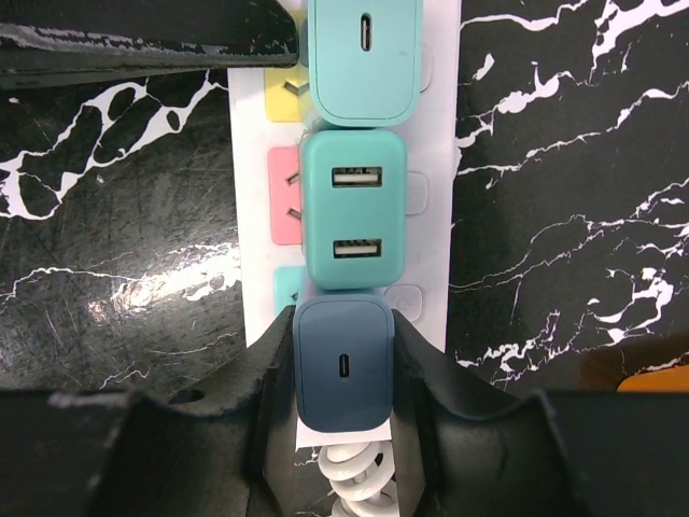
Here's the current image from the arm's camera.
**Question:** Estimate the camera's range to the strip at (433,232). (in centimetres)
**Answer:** 15.7 cm

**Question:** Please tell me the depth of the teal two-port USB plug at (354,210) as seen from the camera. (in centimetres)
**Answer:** 11.5 cm

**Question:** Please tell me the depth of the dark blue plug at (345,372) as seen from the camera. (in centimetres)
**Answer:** 12.5 cm

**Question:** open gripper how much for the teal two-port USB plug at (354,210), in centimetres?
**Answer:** 2.8 cm

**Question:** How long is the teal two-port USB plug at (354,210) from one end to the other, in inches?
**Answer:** 1.7 in

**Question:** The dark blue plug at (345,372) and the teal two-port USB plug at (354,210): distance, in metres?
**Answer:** 0.048 m

